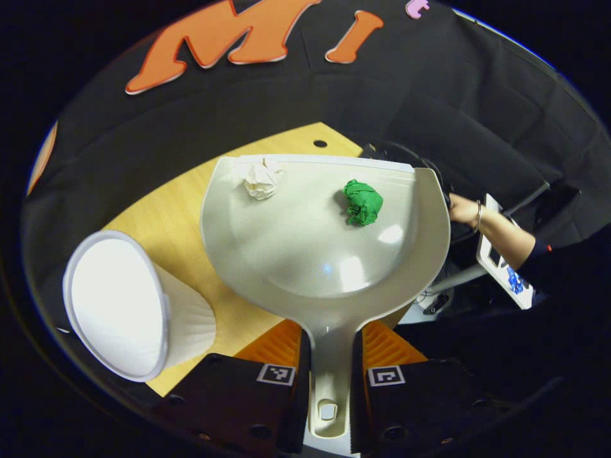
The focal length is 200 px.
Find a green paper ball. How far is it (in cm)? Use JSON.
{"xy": [363, 201], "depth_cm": 16.4}
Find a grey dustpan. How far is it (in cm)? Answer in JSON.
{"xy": [316, 261], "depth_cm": 16.6}
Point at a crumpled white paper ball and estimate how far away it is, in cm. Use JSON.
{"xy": [261, 179], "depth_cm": 16.2}
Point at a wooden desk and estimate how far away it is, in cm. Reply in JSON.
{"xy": [175, 210], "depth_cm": 46.0}
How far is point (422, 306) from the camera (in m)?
1.178
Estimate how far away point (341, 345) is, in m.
0.106
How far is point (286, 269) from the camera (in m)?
0.160
